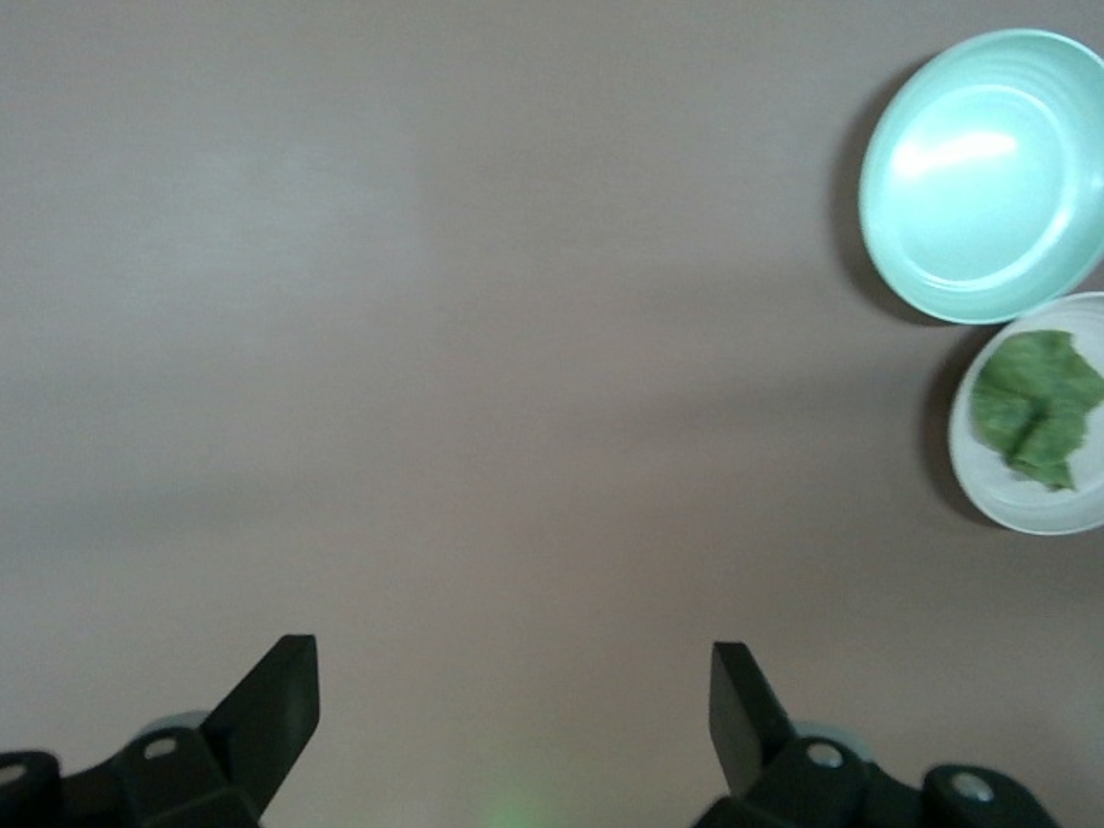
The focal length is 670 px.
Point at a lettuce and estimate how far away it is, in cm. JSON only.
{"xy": [1035, 407], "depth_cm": 51.5}
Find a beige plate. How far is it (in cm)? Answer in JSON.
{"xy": [968, 483], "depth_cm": 53.6}
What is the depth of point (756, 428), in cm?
54.0
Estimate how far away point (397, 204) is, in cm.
48.5
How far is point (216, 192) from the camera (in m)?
0.48
